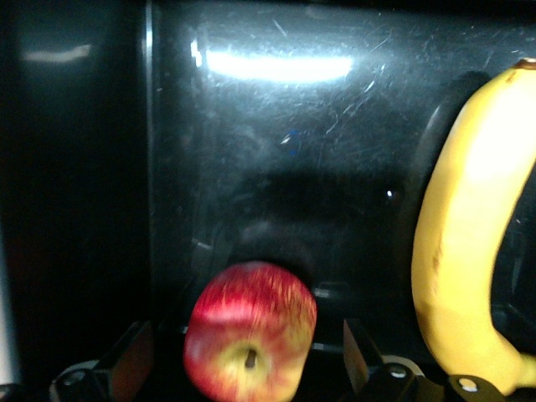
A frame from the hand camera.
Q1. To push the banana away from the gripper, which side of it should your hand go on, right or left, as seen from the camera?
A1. left

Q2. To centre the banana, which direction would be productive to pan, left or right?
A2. right

